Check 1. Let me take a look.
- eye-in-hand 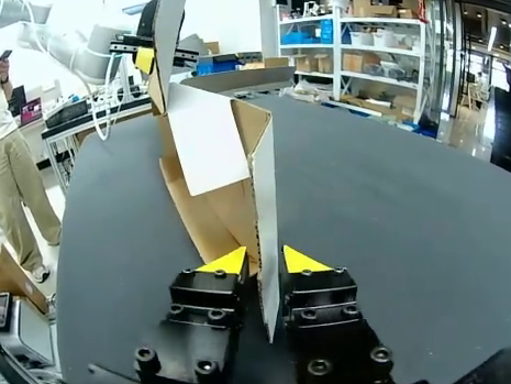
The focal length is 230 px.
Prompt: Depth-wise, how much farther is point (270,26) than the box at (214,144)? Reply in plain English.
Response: Measured from the camera, point (270,26) sits behind the box at (214,144) by 295.9 centimeters.

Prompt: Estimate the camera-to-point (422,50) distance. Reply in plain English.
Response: From where the picture was taken, point (422,50) is about 154.1 centimeters away.

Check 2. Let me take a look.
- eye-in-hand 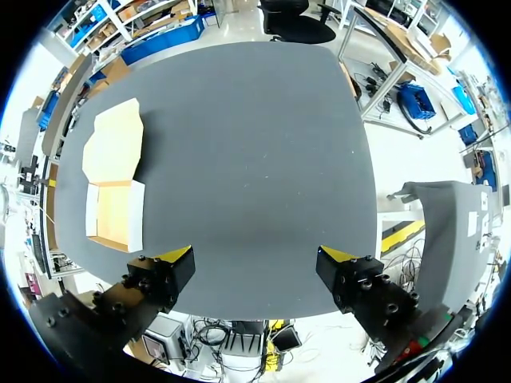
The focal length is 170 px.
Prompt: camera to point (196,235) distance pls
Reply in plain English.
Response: In camera coordinates, point (196,235) has a depth of 27.7 centimeters.

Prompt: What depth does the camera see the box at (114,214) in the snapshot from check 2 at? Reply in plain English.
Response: From where the picture was taken, the box at (114,214) in the snapshot from check 2 is about 29.1 centimeters away.

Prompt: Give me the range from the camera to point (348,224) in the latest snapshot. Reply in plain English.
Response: Point (348,224) in the latest snapshot lies at roughly 26.6 centimeters from the camera.

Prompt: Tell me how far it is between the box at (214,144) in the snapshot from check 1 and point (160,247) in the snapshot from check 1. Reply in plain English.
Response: As the crow flies, the box at (214,144) in the snapshot from check 1 to point (160,247) in the snapshot from check 1 is 14.8 centimeters.

